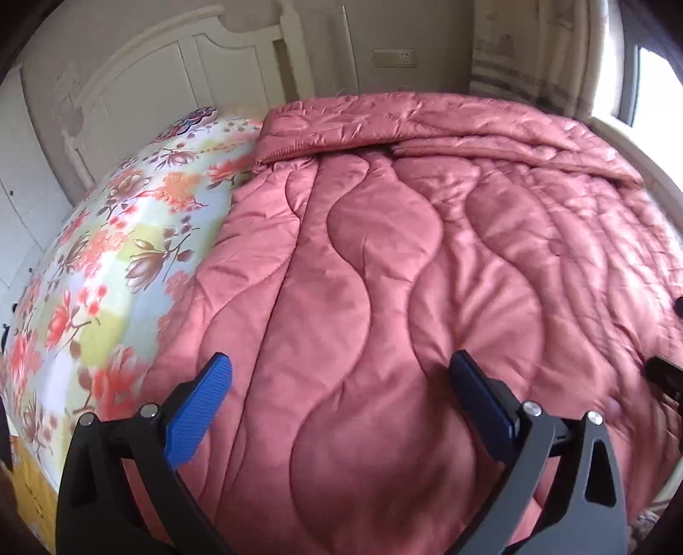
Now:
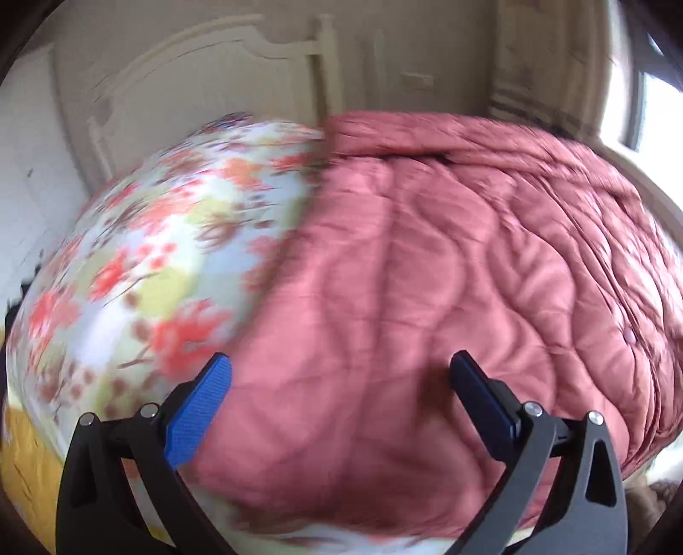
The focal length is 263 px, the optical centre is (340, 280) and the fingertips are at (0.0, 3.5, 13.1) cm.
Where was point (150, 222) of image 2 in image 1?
[89, 261]
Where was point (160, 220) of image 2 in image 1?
[97, 258]
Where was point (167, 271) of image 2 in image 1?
[100, 317]
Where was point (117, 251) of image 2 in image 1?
[64, 294]
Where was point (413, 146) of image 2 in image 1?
[346, 140]
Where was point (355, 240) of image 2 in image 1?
[247, 285]
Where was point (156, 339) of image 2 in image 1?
[94, 387]
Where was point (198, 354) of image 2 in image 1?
[125, 404]
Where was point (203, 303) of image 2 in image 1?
[126, 353]
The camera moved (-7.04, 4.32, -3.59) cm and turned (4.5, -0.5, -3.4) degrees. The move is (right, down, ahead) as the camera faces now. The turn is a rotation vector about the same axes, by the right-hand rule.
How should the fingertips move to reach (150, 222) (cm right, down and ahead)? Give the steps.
Match in image 1: (89, 261)
Lens distortion: too large to triangulate
Depth ≈ 23.8 cm
Right of the camera ≈ -21.7 cm
Down from the camera ≈ -6.7 cm
Offset = (right, down, depth) − fingertips = (-21.7, -6.7, 23.8) − (0.0, 3.5, 13.1) = (-21.7, -10.2, 10.7) cm
Between the fingers? no
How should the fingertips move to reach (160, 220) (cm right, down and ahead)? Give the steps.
Match in image 1: (97, 258)
Lens distortion: too large to triangulate
Depth ≈ 24.0 cm
Right of the camera ≈ -20.3 cm
Down from the camera ≈ -6.8 cm
Offset = (right, down, depth) − fingertips = (-20.3, -6.8, 24.0) − (0.0, 3.5, 13.1) = (-20.3, -10.3, 10.9) cm
Between the fingers? no
